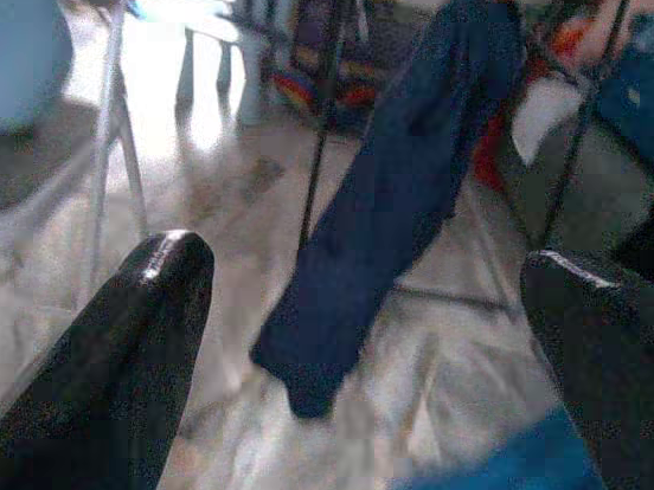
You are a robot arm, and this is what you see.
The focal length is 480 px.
How far away does pixel (x=307, y=436) sit from the point where this was shot?
1) 1309 mm
2) 852 mm
3) 554 mm
4) 2012 mm
-> 2
Give the depth of pixel (x=124, y=373) relative to the camera.
1) 64 mm
2) 38 mm
-> 1
Determine whether pixel (x=19, y=329) is positioned at a distance of less than 400 mm from the camera.
1) No
2) Yes
-> 1
